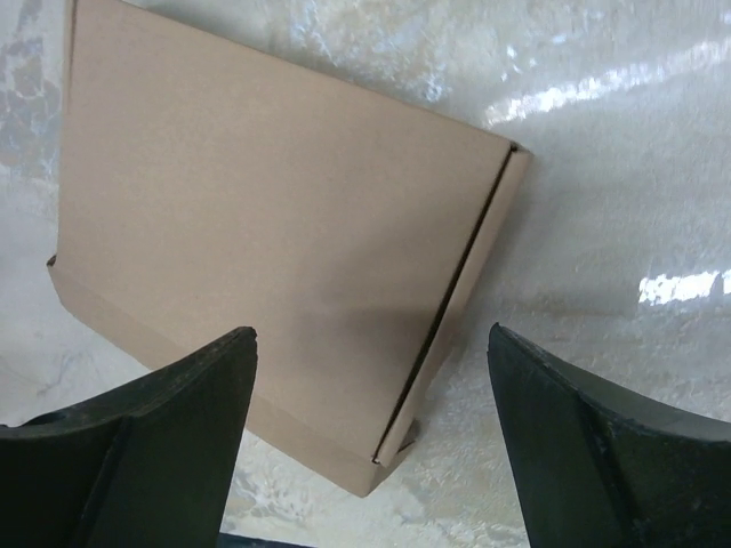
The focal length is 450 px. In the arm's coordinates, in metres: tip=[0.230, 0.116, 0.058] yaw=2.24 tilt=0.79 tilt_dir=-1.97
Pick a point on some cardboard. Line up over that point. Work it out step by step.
Cardboard: pixel (244, 187)
Spot straight below the gripper: (390, 322)
Gap right in the picture ≈ -0.060 m
Gap up in the picture ≈ 0.047 m
Picture right, in the arm's axes = (cos(yaw), sin(yaw)) = (cos(2.24), sin(2.24)) = (-0.620, 0.784)
Picture up, in the arm's axes = (-sin(yaw), cos(yaw)) = (-0.784, -0.620)
Move = gap right × picture right + gap up × picture up = -0.060 × (-0.620, 0.784) + 0.047 × (-0.784, -0.620) = (0.000, -0.076) m
Goal = tip + move = (0.230, 0.116) + (0.000, -0.076) = (0.230, 0.040) m
Distance to move = √(0.000² + (-0.076)²) = 0.076 m
Already lined up (within 0.02 m)? 0.076 ≥ 0.02, so no
